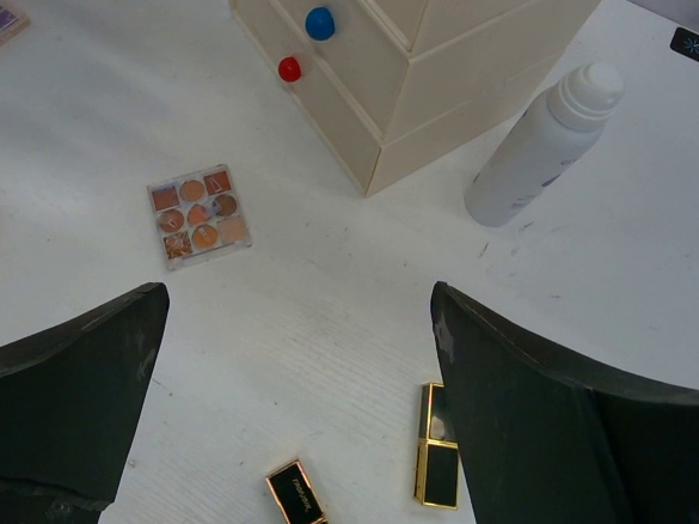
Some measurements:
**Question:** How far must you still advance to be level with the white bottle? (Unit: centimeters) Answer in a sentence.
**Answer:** The white bottle is 13.3 centimetres ahead.

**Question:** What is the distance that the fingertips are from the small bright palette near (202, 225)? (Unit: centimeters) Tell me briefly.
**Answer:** Around 22.9 centimetres to the small bright palette near (202, 225).

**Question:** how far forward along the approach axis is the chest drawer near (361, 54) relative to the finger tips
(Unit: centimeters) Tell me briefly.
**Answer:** Close to 17.5 centimetres.

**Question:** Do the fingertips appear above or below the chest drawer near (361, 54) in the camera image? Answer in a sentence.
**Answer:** In the camera image, the fingertips are below the chest drawer near (361, 54).

